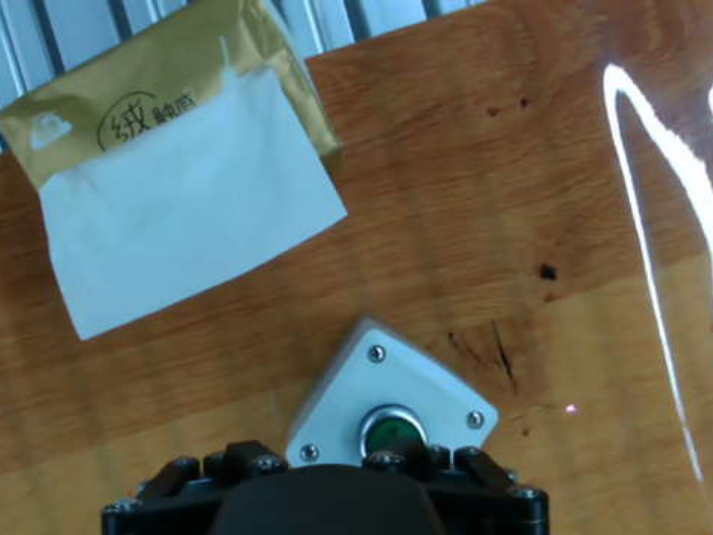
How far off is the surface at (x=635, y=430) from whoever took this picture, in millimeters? 374 mm
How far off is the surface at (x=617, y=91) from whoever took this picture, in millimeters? 366 mm
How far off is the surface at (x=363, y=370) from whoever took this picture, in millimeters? 292 mm
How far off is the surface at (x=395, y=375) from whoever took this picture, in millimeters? 292 mm
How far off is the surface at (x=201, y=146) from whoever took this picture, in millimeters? 302 mm
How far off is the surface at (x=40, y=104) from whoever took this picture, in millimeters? 297 mm
